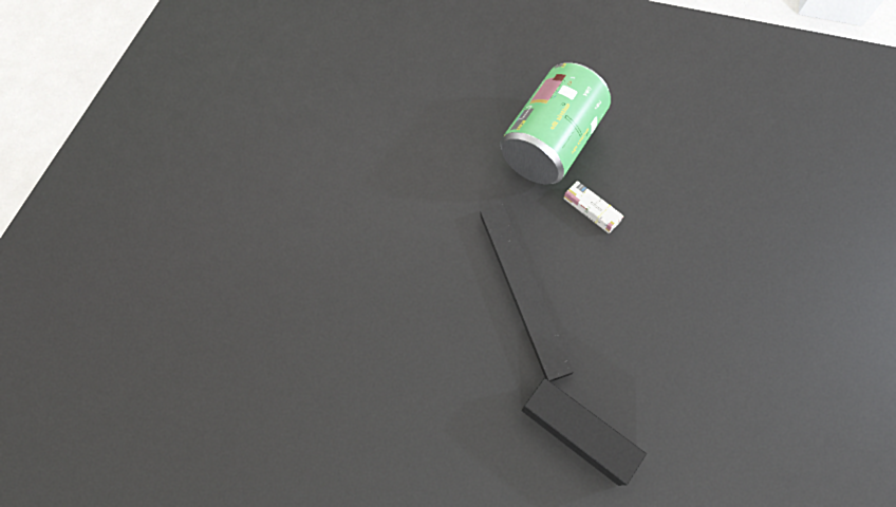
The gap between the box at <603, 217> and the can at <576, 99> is 0.5 inches.
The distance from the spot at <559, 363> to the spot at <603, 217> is 6.3 inches.
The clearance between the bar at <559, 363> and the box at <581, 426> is 0.2 inches.
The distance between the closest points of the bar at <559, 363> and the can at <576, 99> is 1.7 inches.
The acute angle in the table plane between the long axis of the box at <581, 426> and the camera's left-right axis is 38 degrees.
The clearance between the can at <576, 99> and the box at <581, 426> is 7.9 inches.
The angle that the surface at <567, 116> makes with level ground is 23 degrees.
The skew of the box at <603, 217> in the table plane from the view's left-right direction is 44 degrees.
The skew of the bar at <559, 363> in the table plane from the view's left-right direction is 72 degrees.
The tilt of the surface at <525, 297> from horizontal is 0 degrees.
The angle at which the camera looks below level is 67 degrees.
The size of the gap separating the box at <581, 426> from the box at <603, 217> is 6.8 inches.
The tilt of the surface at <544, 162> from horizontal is 90 degrees.
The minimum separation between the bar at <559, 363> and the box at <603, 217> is 2.6 inches.
